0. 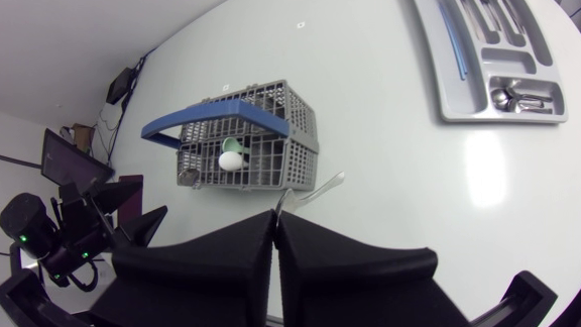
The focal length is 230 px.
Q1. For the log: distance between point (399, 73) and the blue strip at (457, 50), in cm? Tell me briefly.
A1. Point (399, 73) and the blue strip at (457, 50) are 12.5 cm apart.

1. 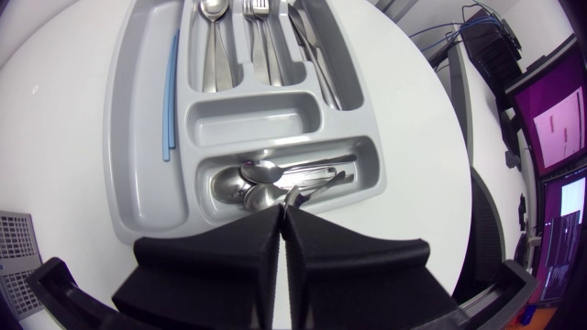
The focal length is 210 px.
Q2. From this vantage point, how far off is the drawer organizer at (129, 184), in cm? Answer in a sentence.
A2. From the viewpoint of this photo, the drawer organizer at (129, 184) is 17.0 cm away.

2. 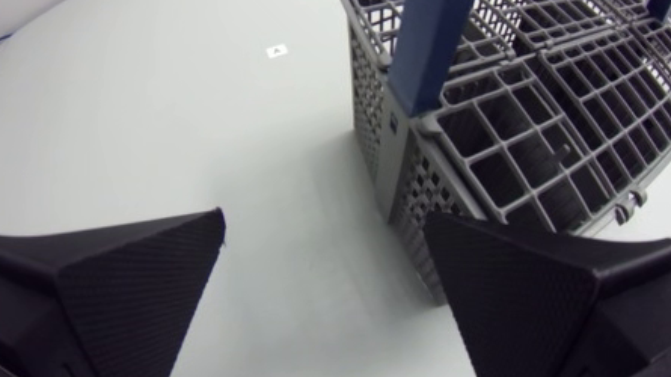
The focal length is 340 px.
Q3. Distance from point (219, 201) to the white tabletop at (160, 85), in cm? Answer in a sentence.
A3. Going straight from the white tabletop at (160, 85) to point (219, 201) covers 14.6 cm.

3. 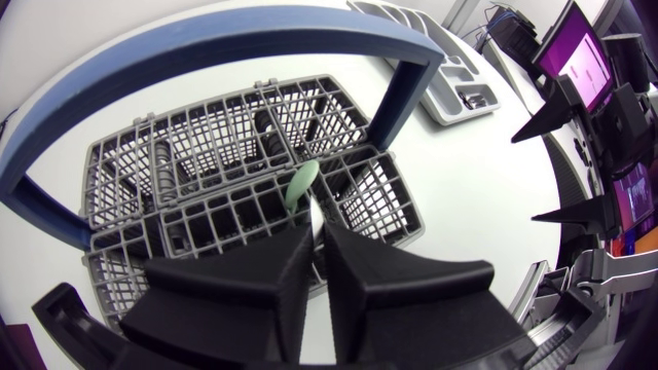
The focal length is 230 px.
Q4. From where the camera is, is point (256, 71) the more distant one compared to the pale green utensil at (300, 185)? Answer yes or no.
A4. Yes.

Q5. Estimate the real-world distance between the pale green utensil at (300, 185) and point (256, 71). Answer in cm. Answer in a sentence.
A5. The distance separating the pale green utensil at (300, 185) and point (256, 71) is roughly 29.1 cm.

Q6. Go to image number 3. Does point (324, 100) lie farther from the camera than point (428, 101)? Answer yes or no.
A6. No.

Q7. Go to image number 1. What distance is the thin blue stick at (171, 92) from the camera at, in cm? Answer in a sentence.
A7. In camera coordinates, the thin blue stick at (171, 92) has a depth of 20.5 cm.

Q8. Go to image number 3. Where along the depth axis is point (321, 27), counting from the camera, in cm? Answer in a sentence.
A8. The distance between the camera and point (321, 27) comes out to 5.3 cm.

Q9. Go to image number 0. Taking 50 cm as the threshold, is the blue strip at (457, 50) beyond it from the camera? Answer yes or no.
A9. No.

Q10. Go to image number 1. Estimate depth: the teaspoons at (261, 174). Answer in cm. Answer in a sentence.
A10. The estimated depth of the teaspoons at (261, 174) from the camera is 19.7 cm.

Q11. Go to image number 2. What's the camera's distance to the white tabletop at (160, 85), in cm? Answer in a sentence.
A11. From where the picture was taken, the white tabletop at (160, 85) is about 28.6 cm away.

